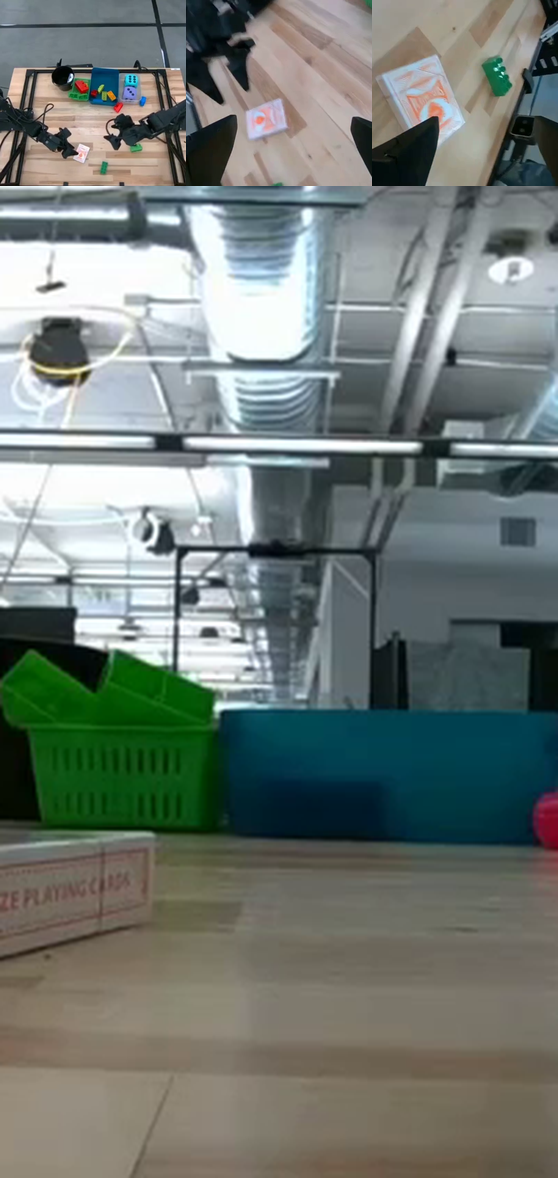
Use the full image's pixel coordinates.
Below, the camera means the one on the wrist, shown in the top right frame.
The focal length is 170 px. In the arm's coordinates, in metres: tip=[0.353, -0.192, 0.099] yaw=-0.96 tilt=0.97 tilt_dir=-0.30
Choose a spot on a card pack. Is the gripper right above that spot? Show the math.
Card pack: pixel (423, 101)
Going straight down, the gripper lands at: (408, 124)
Error right in the image ≈ 0.005 m
Error up in the image ≈ 0.023 m
Image right, in the arm's axes = (cos(yaw), sin(yaw)) = (cos(-0.96), sin(-0.96)) = (0.574, -0.819)
Image up, in the arm's axes = (-sin(yaw), cos(yaw)) = (0.819, 0.574)
Move = error right × image right + error up × image up = 0.005 × (0.574, -0.819) + 0.023 × (0.819, 0.574) = (0.022, 0.009) m
Goal = tip + move = (0.353, -0.192) + (0.022, 0.009) = (0.375, -0.183) m
Distance to move = √(0.022² + 0.009²) = 0.024 m
Lined up (within 0.02 m)? 0.024 ≥ 0.02, so no
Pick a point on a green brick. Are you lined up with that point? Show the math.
Green brick: pixel (496, 77)
Going straight down, the gripper lands at: (408, 124)
Error right in the image ≈ 0.137 m
Error up in the image ≈ 0.077 m
Image right, in the arm's axes = (cos(yaw), sin(yaw)) = (cos(-0.96), sin(-0.96)) = (0.574, -0.819)
Image up, in the arm's axes = (-sin(yaw), cos(yaw)) = (0.819, 0.574)
Move = error right × image right + error up × image up = 0.137 × (0.574, -0.819) + 0.077 × (0.819, 0.574) = (0.142, -0.068) m
Goal = tip + move = (0.353, -0.192) + (0.142, -0.068) = (0.495, -0.260) m
Distance to move = √(0.142² + (-0.068)²) = 0.157 m
Lined up (within 0.02 m)? 0.157 ≥ 0.02, so no
